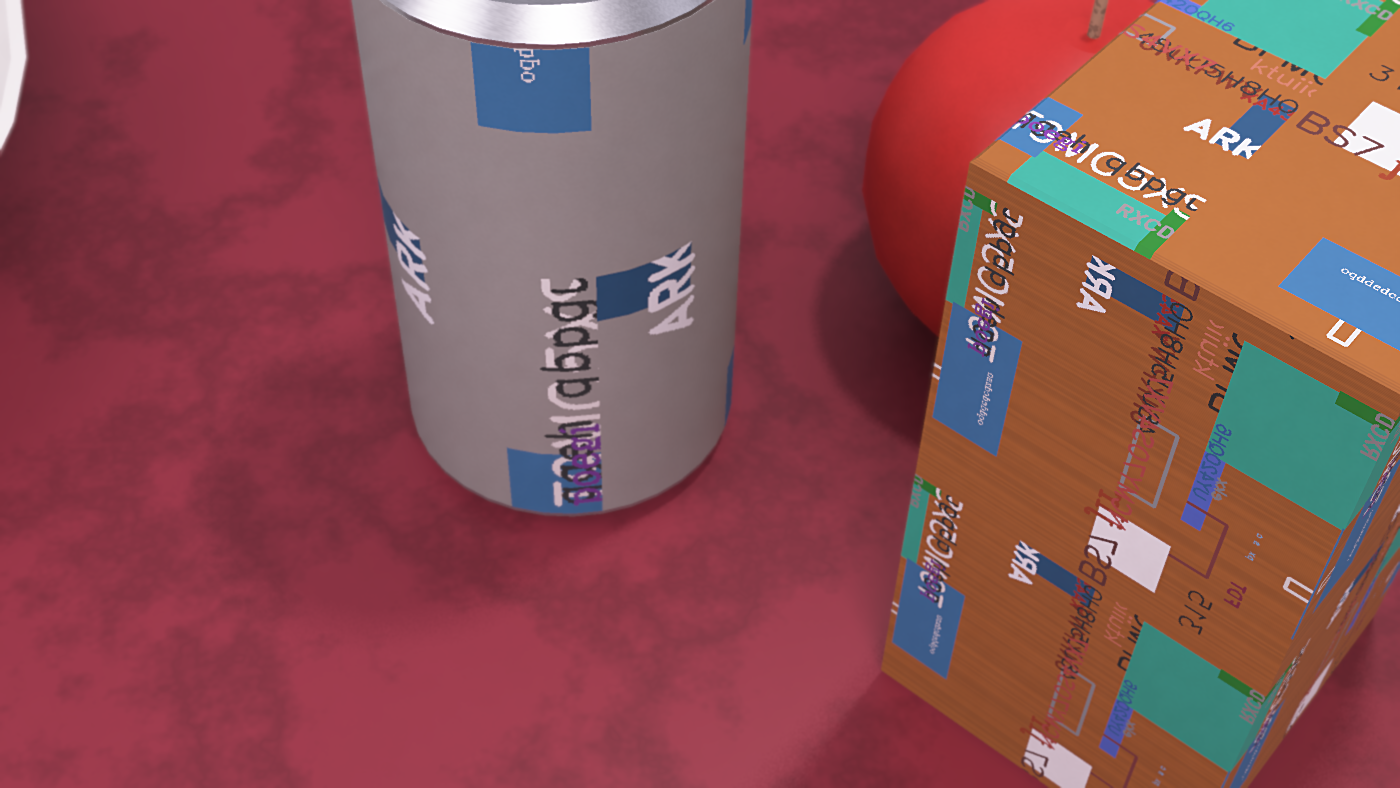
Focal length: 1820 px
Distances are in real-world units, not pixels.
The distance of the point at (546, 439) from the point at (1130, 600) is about 11.5 cm.
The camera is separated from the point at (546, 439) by 33.8 cm.
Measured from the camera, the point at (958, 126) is 34.3 cm away.
